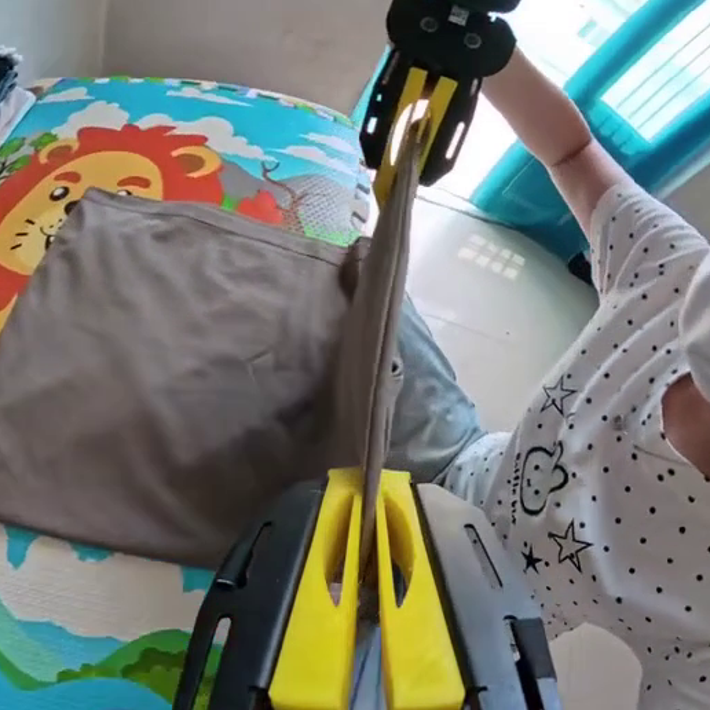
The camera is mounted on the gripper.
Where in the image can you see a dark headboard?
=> I don't see a dark headboard.
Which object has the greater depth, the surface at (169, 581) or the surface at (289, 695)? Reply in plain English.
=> The surface at (169, 581) is farther.
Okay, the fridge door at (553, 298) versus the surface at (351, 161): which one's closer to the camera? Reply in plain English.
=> I can't spot any fridge door.
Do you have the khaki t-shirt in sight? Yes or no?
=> Yes.
